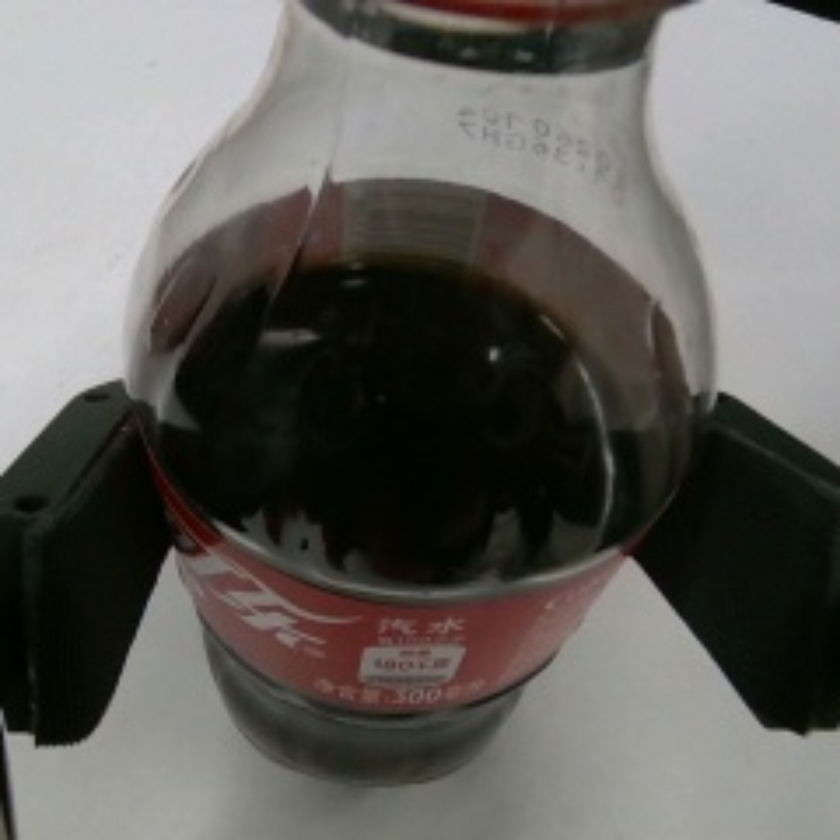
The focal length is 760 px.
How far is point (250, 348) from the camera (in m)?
0.073
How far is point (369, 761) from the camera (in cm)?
12.1
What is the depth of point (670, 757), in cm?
17.4
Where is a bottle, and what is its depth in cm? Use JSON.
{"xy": [421, 334], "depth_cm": 6.9}
